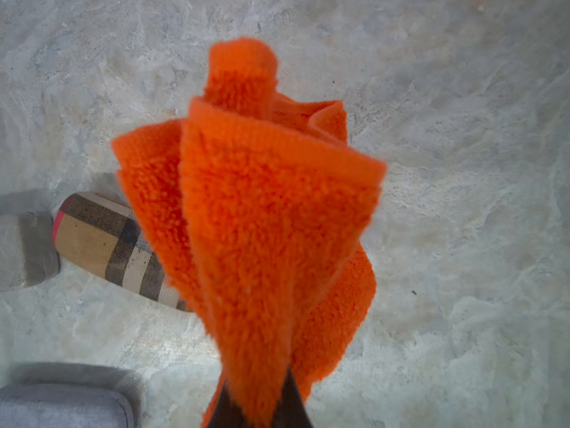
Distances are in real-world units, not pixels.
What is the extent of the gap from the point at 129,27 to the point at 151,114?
0.085 meters

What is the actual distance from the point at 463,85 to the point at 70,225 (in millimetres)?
363

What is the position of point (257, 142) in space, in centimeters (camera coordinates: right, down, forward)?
(-0.7, -1.7, 6.1)

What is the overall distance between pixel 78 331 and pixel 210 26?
1.062 ft

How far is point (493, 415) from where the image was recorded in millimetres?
229

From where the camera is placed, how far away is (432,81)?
221 millimetres

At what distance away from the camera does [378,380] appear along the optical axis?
230 mm

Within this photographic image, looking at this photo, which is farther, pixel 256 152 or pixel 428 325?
pixel 428 325

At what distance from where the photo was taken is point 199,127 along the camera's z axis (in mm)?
60

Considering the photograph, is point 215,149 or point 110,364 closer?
point 215,149

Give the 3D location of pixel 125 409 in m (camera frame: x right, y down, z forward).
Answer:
(-0.157, 0.180, 0.221)

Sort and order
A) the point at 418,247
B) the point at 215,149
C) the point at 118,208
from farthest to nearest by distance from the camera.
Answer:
the point at 418,247, the point at 118,208, the point at 215,149

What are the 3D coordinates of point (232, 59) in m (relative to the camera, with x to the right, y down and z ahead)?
(-0.016, -0.042, 0.068)

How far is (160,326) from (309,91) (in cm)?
26.0

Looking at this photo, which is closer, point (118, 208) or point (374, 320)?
point (118, 208)

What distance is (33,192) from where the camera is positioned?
0.233 m

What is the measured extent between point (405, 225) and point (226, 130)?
0.207m

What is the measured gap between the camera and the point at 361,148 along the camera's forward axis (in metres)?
0.224

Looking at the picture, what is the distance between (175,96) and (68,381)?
1.011ft

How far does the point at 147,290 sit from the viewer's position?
0.653 feet

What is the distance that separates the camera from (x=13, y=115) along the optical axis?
0.759ft

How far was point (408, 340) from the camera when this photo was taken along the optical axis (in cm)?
22.8

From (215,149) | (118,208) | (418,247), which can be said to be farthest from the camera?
(418,247)
